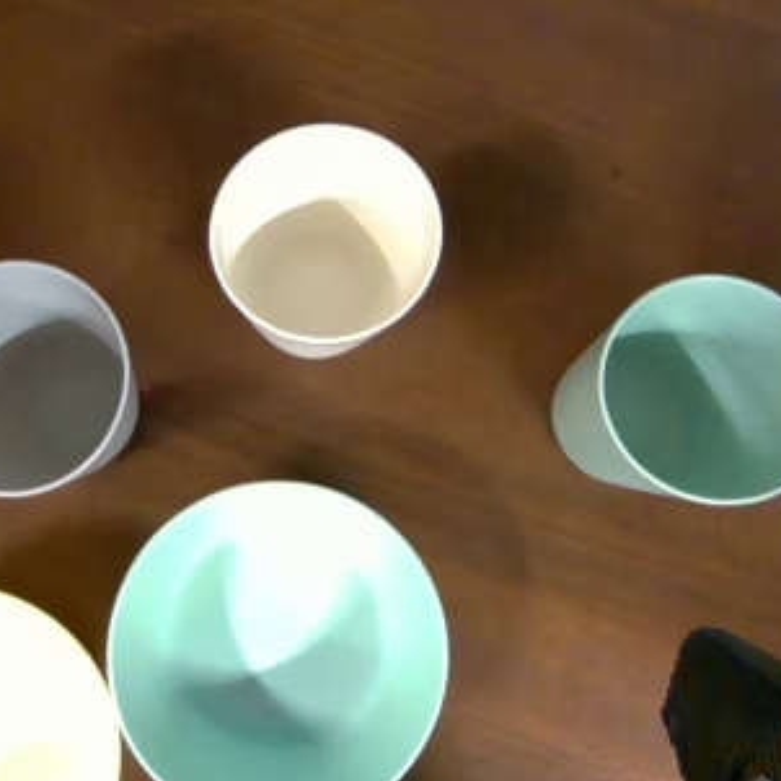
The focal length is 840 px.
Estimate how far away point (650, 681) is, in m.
0.338
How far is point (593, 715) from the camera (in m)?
0.336
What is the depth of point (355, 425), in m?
0.356
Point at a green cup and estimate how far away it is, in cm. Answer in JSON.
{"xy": [280, 637], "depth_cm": 34.0}
